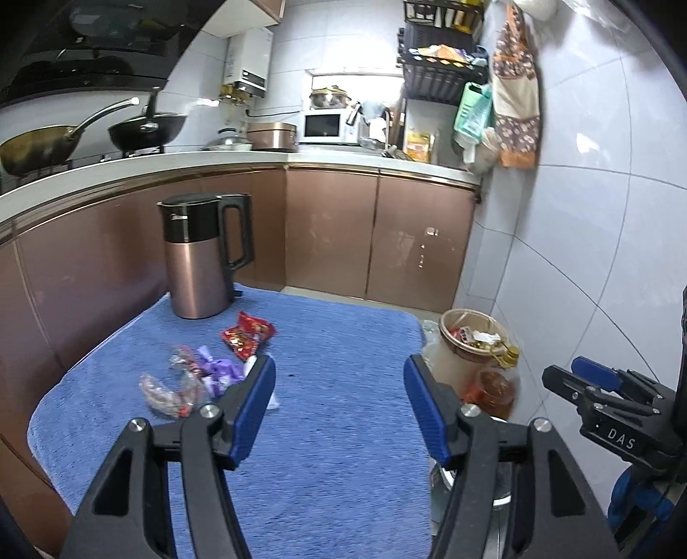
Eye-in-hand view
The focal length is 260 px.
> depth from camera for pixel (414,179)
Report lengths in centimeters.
Roughly 105.3 centimeters.
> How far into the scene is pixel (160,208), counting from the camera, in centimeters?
I'd say 41.7 centimeters.
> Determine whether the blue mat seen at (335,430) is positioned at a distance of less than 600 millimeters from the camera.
yep
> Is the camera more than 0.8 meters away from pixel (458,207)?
yep
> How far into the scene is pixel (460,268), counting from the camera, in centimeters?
I'd estimate 116.9 centimeters.
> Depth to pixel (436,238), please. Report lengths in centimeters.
It's about 114.0 centimeters away.
